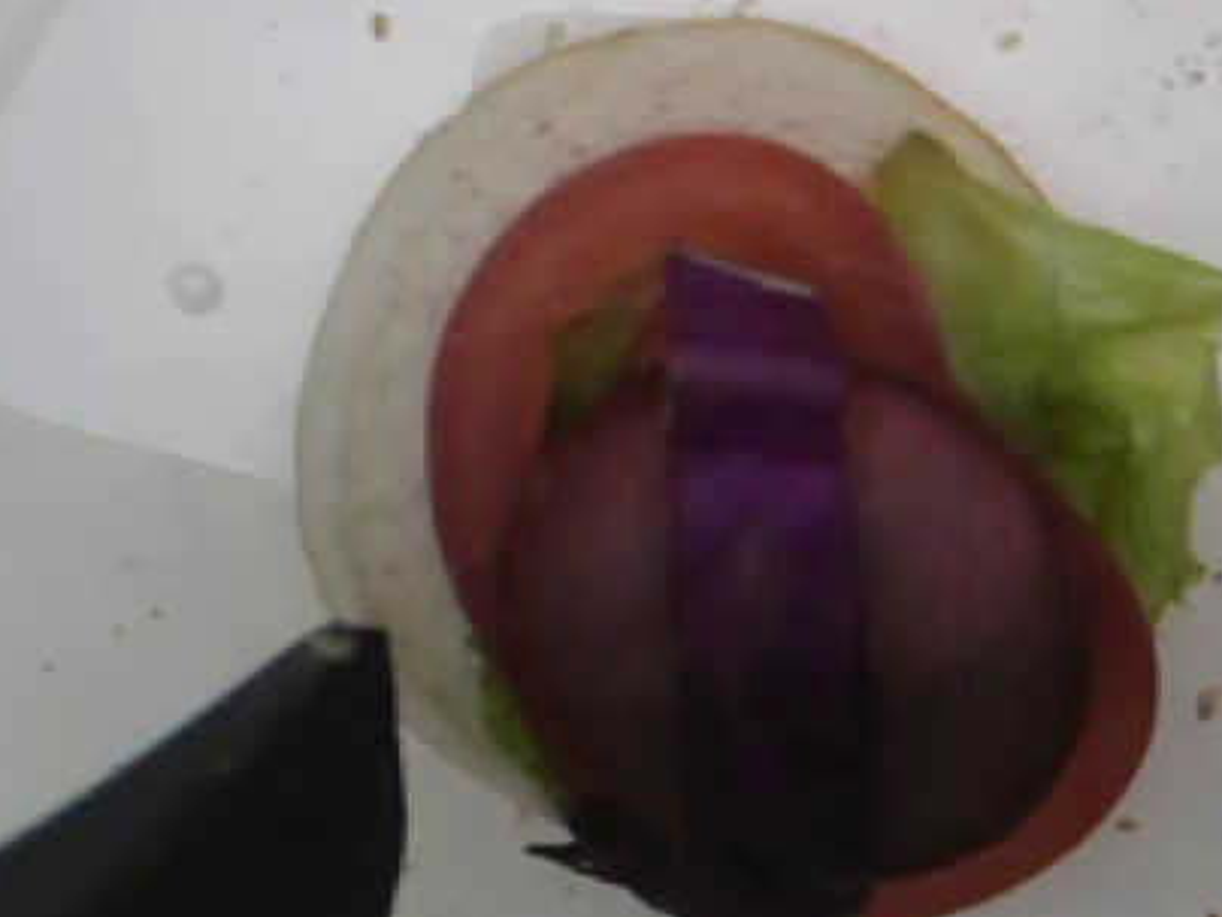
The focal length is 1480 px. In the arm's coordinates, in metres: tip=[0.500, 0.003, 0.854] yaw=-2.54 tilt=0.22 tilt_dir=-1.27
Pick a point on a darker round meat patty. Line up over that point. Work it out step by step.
Darker round meat patty: at (966, 609)
Spot straight below the gripper: (815, 673)
Offset right in the picture: about 0.015 m
Offset up in the picture: about 0.004 m
Picture right, in the arm's axes = (cos(yaw), sin(yaw)) = (cos(-2.54), sin(-2.54)) = (-0.824, -0.566)
Picture up, in the arm's axes = (-sin(yaw), cos(yaw)) = (0.566, -0.824)
Move = offset right * picture right + offset up * picture up = 0.015 * (-0.824, -0.566) + 0.004 * (0.566, -0.824) = (-0.010, -0.012) m
Goal = tip + move = (0.500, 0.003) + (-0.010, -0.012) = (0.490, -0.009) m
Distance to move = sqrt((-0.010)^2 + (-0.012)^2) = 0.016 m
Already lined up (within 0.02 m)? 0.016 < 0.02, so yes
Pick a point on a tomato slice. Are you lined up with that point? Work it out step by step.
Tomato slice: at (570, 273)
Spot straight below the gripper: (815, 673)
Offset right in the picture: about -0.022 m
Offset up in the picture: about 0.035 m
Picture right, in the arm's axes = (cos(yaw), sin(yaw)) = (cos(-2.54), sin(-2.54)) = (-0.824, -0.566)
Picture up, in the arm's axes = (-sin(yaw), cos(yaw)) = (0.566, -0.824)
Move = offset right * picture right + offset up * picture up = -0.022 * (-0.824, -0.566) + 0.035 * (0.566, -0.824) = (0.038, -0.016) m
Goal = tip + move = (0.500, 0.003) + (0.038, -0.016) = (0.538, -0.013) m
Distance to move = sqrt(0.038^2 + (-0.016)^2) = 0.041 m
Lined up (within 0.02 m)? 0.041 >= 0.02, so no
